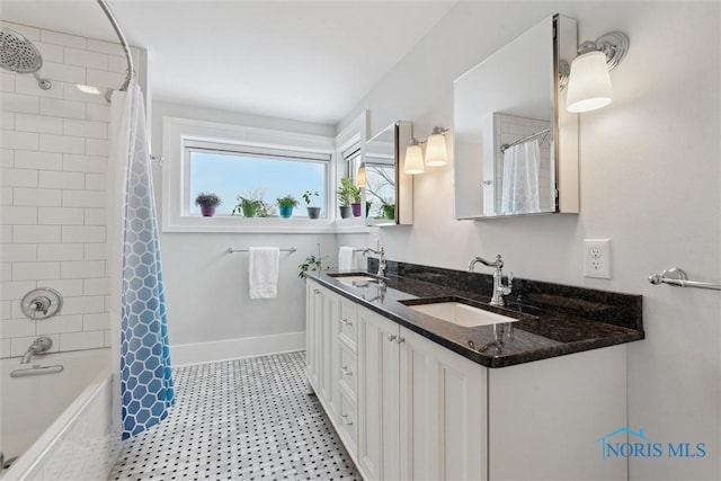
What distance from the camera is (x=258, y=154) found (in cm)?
336

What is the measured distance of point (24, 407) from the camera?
170 cm

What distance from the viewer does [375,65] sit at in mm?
2307

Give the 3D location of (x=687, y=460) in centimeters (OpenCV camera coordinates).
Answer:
(84, 57, 87)

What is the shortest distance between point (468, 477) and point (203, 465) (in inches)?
54.8

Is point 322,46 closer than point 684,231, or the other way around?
point 684,231

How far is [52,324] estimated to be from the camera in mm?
1945

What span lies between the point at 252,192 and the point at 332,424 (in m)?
2.30

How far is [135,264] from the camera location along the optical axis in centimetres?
180

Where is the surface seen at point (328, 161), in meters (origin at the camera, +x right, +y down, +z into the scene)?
(-0.34, -0.84, 3.60)

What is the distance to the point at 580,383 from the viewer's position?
0.89 metres

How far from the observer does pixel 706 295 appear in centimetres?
82

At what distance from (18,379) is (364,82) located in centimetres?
274

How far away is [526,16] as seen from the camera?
1.33 m

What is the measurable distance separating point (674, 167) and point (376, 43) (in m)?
1.69

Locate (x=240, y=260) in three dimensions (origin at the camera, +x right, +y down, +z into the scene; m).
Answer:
(-1.13, 0.19, 3.16)

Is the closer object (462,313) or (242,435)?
(462,313)

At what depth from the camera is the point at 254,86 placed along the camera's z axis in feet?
8.54

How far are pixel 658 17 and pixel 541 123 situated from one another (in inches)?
14.7

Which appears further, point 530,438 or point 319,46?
point 319,46

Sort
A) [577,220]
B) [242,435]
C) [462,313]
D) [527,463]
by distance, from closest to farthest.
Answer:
[527,463], [577,220], [462,313], [242,435]

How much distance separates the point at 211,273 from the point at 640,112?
307 cm

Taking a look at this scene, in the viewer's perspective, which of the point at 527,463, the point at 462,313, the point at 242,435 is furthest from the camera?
the point at 242,435
